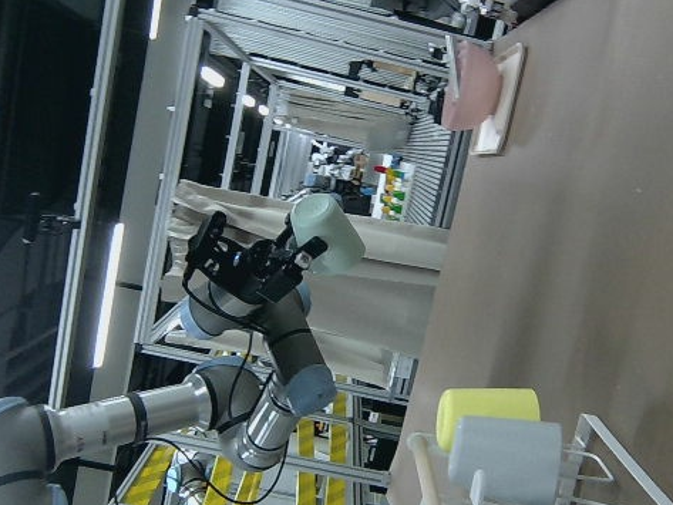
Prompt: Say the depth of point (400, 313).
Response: Somewhere near 7.5 feet.

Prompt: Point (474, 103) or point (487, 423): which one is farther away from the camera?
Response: Point (474, 103) is further.

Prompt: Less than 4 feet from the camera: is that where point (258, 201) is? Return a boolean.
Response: False

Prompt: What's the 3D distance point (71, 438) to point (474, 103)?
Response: Straight line: 3.2 feet.

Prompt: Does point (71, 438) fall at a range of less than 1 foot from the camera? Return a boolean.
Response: False

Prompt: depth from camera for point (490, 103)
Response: 4.6 feet.

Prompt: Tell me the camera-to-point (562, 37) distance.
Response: It's about 3.4 feet away.

